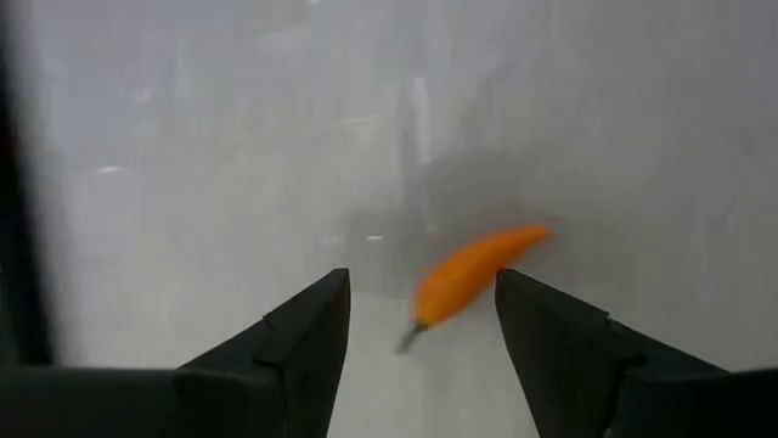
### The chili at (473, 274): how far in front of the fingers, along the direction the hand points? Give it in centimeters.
~1.6 centimeters

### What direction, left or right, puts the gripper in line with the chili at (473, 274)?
right

